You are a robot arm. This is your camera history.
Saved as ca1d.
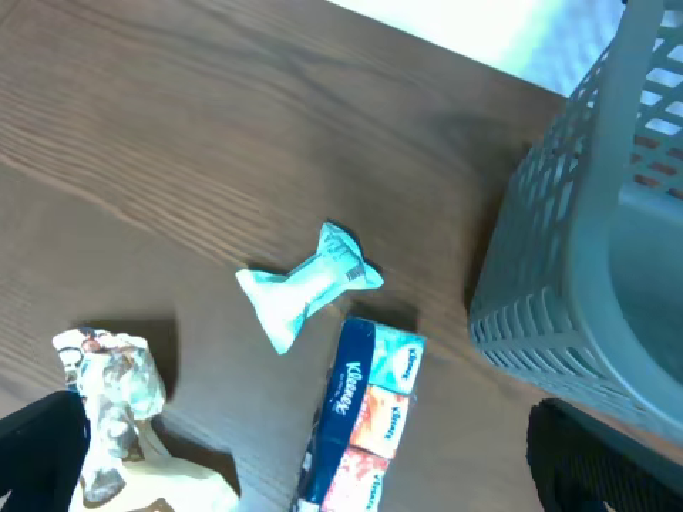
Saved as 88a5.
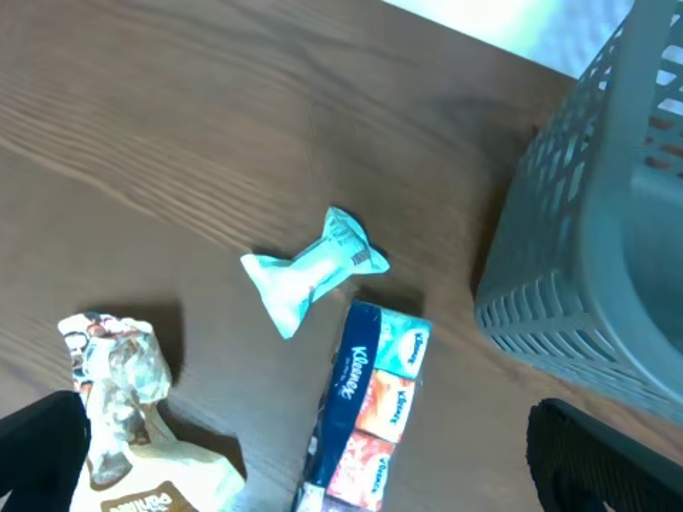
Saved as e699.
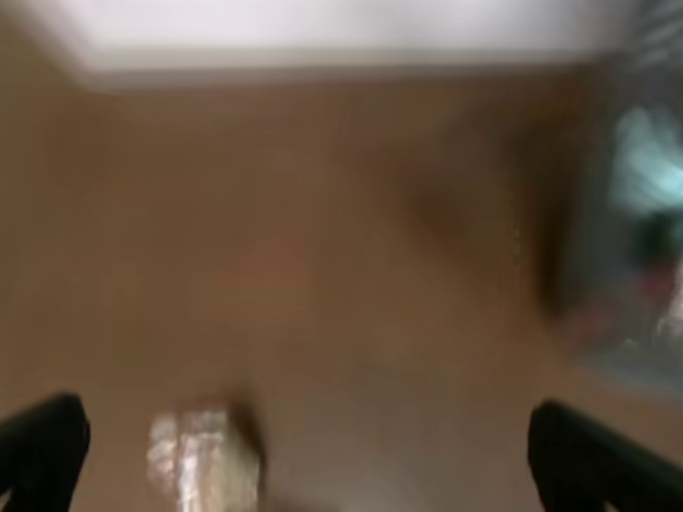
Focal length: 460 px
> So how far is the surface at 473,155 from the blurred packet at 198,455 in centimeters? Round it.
41 cm
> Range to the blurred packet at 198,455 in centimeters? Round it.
41 cm
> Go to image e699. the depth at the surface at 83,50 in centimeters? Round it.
64 cm
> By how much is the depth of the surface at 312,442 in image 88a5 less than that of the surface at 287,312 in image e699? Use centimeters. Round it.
8 cm
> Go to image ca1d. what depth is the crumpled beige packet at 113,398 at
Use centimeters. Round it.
37 cm
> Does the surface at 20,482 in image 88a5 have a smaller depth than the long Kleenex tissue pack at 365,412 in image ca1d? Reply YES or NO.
YES
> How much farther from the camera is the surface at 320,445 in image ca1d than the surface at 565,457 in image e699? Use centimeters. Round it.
30 cm
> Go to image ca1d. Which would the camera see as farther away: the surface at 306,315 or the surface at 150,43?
The surface at 150,43
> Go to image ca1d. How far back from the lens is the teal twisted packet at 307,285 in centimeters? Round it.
43 cm
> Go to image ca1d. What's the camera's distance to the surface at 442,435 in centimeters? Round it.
45 cm
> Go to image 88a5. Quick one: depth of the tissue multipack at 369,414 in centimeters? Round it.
38 cm
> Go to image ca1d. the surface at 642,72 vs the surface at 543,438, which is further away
The surface at 642,72
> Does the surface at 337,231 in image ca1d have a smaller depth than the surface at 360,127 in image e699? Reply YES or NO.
YES
